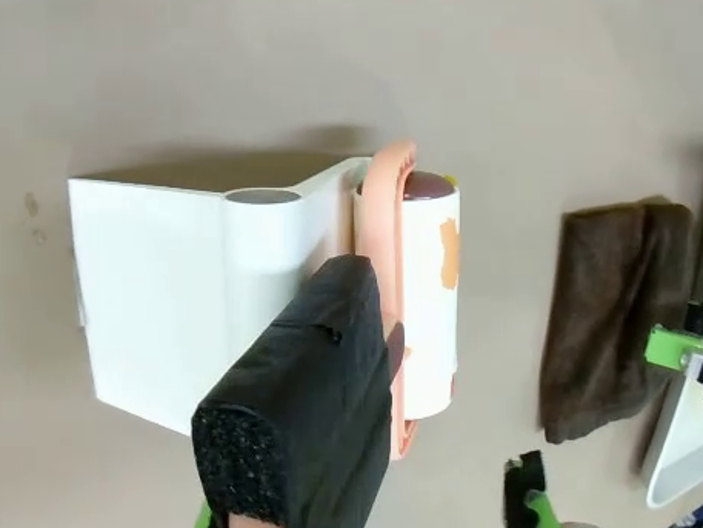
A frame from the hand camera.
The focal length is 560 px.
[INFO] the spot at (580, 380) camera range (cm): 35.5
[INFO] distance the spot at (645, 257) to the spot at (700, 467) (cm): 33.9
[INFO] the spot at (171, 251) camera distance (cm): 19.0
